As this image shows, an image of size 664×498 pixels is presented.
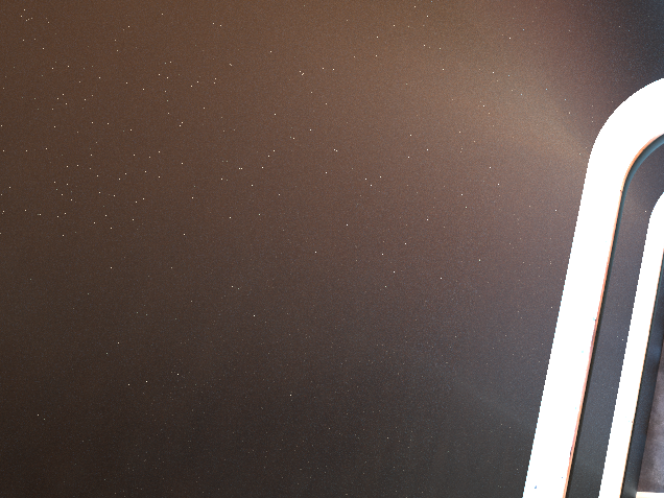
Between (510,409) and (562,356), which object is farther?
(562,356)

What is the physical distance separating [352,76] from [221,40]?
55 cm

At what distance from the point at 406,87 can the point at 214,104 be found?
89cm

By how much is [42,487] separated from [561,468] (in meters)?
5.10

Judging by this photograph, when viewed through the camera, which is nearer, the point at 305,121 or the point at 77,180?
the point at 77,180

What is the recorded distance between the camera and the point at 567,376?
20.1 ft

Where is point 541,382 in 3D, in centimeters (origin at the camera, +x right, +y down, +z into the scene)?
(104, 65, 473)

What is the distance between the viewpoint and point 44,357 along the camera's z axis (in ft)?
4.64

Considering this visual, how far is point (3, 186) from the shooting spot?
125cm

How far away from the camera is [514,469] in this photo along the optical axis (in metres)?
4.53

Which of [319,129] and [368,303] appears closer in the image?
[319,129]

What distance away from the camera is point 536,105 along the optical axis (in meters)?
3.63

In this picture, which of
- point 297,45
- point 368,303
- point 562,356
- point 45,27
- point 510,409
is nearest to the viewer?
point 45,27

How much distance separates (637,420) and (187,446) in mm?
8232

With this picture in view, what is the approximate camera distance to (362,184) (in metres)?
2.29

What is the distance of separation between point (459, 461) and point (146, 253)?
2.34 meters

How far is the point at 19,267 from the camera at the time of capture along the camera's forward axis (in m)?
1.32

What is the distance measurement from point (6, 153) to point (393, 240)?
57.1 inches

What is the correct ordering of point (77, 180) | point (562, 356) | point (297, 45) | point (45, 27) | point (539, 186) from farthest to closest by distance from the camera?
point (562, 356)
point (539, 186)
point (297, 45)
point (77, 180)
point (45, 27)

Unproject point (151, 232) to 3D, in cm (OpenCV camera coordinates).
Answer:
(-30, -3, 157)

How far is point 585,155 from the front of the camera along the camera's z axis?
4.68 metres

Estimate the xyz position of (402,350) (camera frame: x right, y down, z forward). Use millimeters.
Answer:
(209, 292, 2805)

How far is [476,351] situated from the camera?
3542mm
